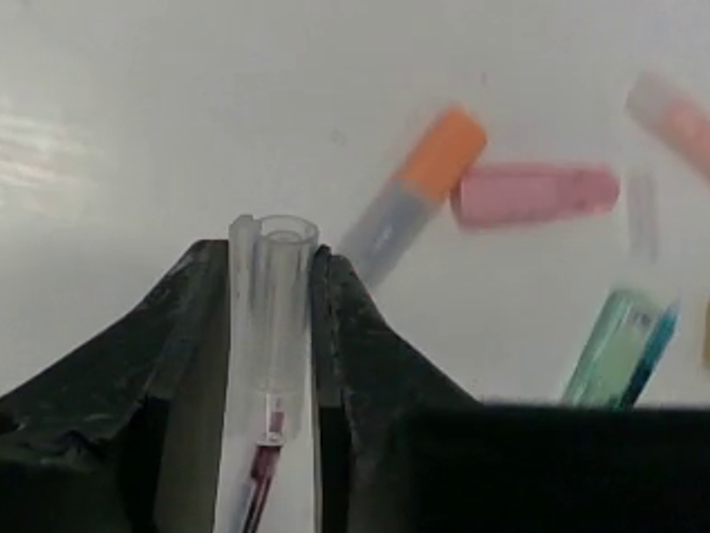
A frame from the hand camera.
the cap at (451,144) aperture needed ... 2.3 centimeters.
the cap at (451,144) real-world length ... 4.3 centimeters.
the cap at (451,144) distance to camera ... 38.5 centimeters.
